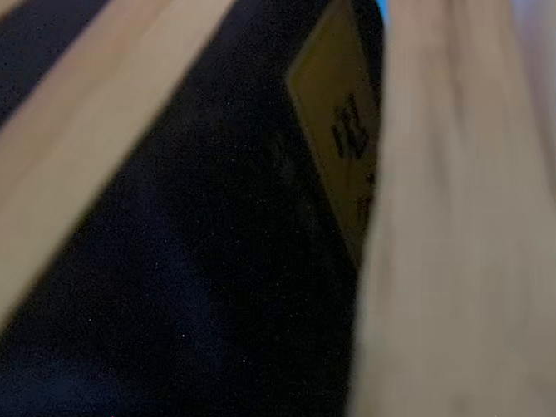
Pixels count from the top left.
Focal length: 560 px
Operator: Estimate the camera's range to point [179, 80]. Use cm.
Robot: 7.5 cm
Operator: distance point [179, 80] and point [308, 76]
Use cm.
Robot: 2.8 cm
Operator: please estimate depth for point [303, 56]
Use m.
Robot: 0.096 m
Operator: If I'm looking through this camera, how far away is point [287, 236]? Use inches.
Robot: 3.6 in
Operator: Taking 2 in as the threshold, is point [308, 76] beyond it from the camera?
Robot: yes
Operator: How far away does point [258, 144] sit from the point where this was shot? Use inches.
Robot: 3.4 in
